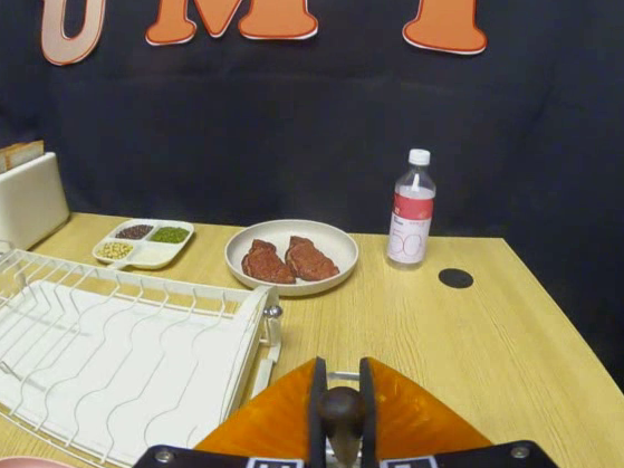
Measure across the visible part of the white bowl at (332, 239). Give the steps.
True span: about 19.3 cm
Edge pixels: (226, 258), (357, 258)
Span in the image = 357 - 226 = 131 px
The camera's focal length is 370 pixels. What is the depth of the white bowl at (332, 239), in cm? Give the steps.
Depth = focal length * true span / span in the image = 370 * 19.3 / 131 = 54.5 cm
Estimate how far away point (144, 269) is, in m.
0.473
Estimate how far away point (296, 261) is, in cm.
50.5
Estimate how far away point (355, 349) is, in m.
0.363
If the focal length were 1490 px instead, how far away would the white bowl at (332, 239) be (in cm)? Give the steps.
Depth = focal length * true span / span in the image = 1490 * 19.3 / 131 = 219.5 cm
